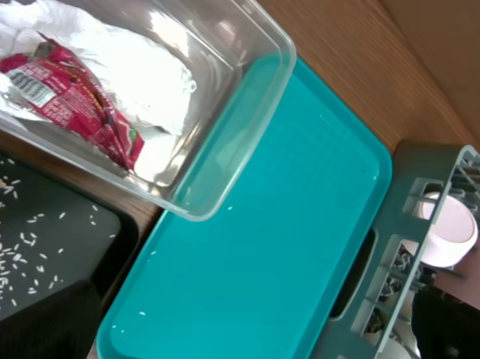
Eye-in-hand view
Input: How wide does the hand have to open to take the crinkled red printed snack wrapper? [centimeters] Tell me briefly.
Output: 4.9cm or so.
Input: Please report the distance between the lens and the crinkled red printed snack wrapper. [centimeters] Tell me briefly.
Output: 24.8cm from the camera.
